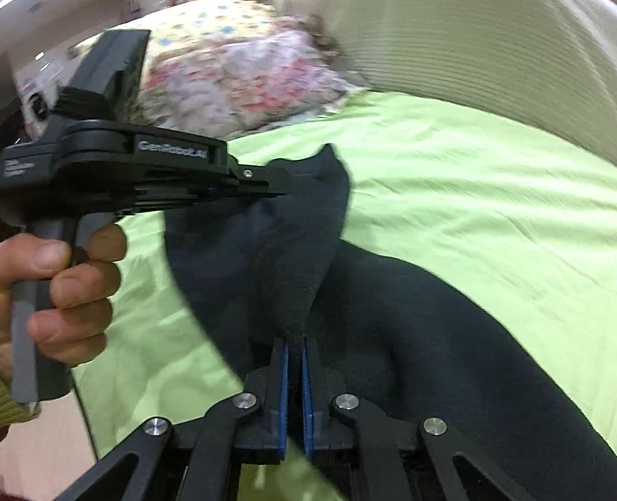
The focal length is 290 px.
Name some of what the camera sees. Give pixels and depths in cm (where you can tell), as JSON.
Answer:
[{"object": "pants", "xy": [411, 314], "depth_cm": 14.3}, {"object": "floor", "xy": [58, 435]}]

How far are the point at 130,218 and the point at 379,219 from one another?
0.354m

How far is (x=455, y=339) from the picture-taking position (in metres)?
0.130

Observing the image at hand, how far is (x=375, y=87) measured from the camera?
528mm

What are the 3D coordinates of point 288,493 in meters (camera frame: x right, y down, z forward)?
(-0.009, 0.137, 0.118)

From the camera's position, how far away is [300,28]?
525 millimetres

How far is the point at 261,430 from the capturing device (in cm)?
6.6

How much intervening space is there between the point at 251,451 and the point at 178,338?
17.8 cm

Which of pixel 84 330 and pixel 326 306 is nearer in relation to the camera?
pixel 84 330

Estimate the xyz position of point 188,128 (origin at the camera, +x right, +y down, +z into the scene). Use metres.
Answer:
(-0.244, -0.258, 0.517)

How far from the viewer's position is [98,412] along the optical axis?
0.538 ft

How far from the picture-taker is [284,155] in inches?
15.91

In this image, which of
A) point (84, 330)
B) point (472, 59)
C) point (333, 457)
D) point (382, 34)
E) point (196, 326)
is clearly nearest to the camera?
point (333, 457)

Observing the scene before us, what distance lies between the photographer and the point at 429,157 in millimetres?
330

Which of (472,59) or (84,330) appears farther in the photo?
(472,59)

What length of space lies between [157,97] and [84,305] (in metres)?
0.552

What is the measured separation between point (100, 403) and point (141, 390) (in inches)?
2.01

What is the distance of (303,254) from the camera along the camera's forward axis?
17.8cm
